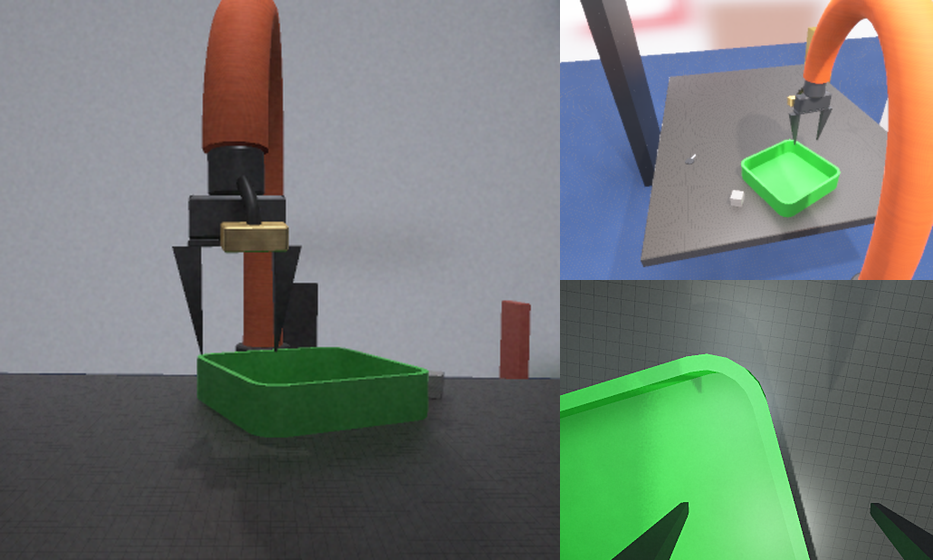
- what is distance of the surface at (x=706, y=401) to the camera
In millimetres, please.
- 166 millimeters
- What's the range from the camera to the tray at (x=621, y=486), in millimetres?
- 177 millimeters
- i need the depth for the surface at (x=856, y=452)
In millimetres, please.
- 169 millimeters
- Which one is deeper in the image, the surface at (x=705, y=365) or the surface at (x=852, y=537)?
- The surface at (x=852, y=537)
- How far off is the surface at (x=706, y=401) from the tray at (x=621, y=486), in millimetres?
- 81 millimeters
- Is the surface at (x=849, y=370) more distant from the camera than 130 millimeters? (yes/no)
- Yes
- Work out how far the surface at (x=582, y=489) is from the camera's viewpoint. In millimetres, please.
- 179 millimeters
